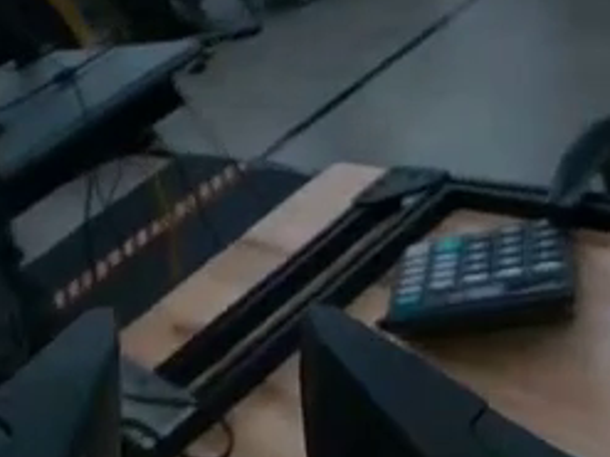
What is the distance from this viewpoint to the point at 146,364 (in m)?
0.667

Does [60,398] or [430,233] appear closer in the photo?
[60,398]

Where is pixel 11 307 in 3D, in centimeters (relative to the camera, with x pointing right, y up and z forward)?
(-17.6, -4.9, 46.5)

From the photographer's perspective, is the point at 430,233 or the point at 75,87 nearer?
the point at 430,233

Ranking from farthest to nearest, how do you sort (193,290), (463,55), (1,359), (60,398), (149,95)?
1. (463,55)
2. (149,95)
3. (193,290)
4. (1,359)
5. (60,398)

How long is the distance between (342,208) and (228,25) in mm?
4004

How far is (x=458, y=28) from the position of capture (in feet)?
11.450

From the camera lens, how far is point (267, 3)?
4.795 metres

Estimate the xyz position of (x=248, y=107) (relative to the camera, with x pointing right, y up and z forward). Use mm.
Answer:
(-255, 528, 3537)

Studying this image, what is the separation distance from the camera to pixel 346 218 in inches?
28.35

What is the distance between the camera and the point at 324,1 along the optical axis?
174.75 inches

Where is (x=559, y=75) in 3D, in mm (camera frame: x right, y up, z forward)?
(788, 494, 2798)

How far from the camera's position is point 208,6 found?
4.711m

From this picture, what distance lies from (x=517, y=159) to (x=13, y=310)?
2153 millimetres

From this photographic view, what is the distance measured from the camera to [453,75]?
309.8 centimetres

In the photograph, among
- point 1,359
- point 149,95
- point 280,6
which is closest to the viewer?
point 1,359

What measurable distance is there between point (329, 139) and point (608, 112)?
923 millimetres

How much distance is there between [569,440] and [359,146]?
8.011 feet

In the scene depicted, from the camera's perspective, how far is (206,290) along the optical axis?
2.412ft

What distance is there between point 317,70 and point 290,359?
3.092m

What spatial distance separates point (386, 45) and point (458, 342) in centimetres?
307.5

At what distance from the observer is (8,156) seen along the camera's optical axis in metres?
0.832

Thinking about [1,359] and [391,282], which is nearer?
[1,359]
